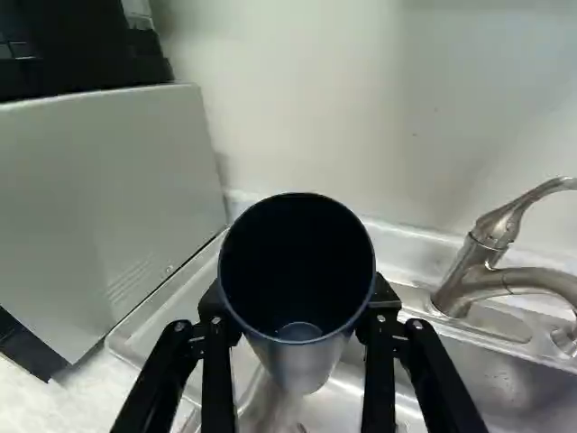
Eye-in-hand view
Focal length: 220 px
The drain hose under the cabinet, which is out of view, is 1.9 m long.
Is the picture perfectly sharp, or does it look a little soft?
It looks a little soft, with fine details slightly blurred.
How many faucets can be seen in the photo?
There is one faucet.
the sink at (505, 380) or the cup at (302, 362) nearer to camera
Use a full sentence.
Between the sink at (505, 380) and the cup at (302, 362), the lens is nearest to the cup.
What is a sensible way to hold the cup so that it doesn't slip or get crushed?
Grip it evenly from both sides, firmly enough to hold it but without squeezing too hard.
Which is closest to the camera between pixel (415, 93) and pixel (294, 374)? Use a full sentence.
When pixel (415, 93) and pixel (294, 374) are compared by distance to the camera, the closer is pixel (294, 374).
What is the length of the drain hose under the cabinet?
The drain hose is 1.9 m long.
Estimate how far from the lens pixel (146, 181) is. A rough figure will do. Use a full sentence.
Pixel (146, 181) lies at roughly 311 millimetres from the camera.
Which is closest to the camera between the spot at (136, 335) and pixel (63, 267)? Use a full sentence.
Out of the spot at (136, 335) and pixel (63, 267), closest to the camera is pixel (63, 267).
